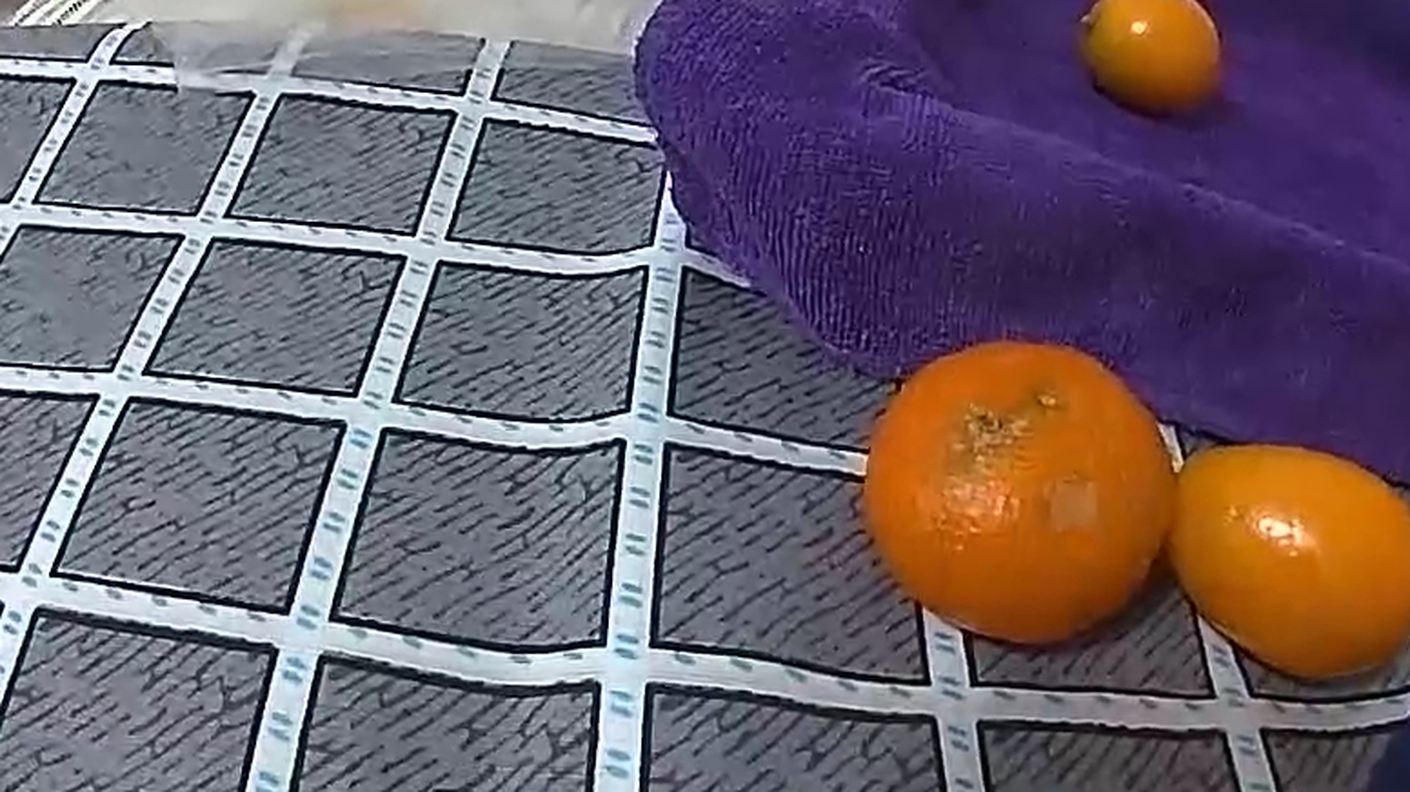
To get to the purple towel located at (1389, 184), must the grey checked cover located at (137, 462) move right or left in the picture?
Answer:
Right.
Vertical direction only, in the image: which way is the large orange located at (1016, 495) from the purple towel located at (1389, 184), up or down?
Answer:
Down.
Which direction, right or left, gets the large orange located at (1016, 495) over to the grey checked cover located at (137, 462)?
Answer:
Left.
Would a 0.024 m gap between the fingers be wide enough for the large orange located at (1016, 495)? Write 1 for yes and 0 for no.
Answer:
0
which way does the grey checked cover located at (137, 462) move in the image to get to the purple towel located at (1389, 184), up or down?
Answer:
Up.
Is the large orange located at (1016, 495) closer to the camera than the purple towel located at (1389, 184)? Answer closer if so, farther if not.
Answer:
Closer.
